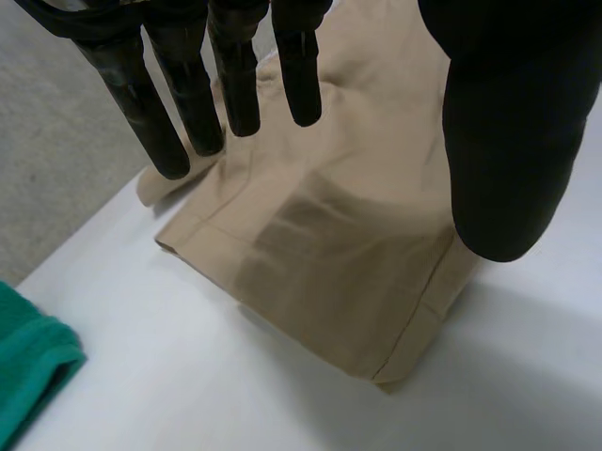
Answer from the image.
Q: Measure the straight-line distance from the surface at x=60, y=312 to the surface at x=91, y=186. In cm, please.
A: approx 31 cm
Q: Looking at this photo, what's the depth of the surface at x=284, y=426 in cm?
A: 15 cm.
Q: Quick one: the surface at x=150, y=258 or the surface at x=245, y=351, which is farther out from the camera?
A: The surface at x=150, y=258 is the farther one.
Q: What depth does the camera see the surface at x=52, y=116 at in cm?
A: 57 cm.
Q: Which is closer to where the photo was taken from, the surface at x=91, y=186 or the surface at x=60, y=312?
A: Should be the surface at x=60, y=312.
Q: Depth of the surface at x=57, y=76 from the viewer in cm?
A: 56 cm from the camera.
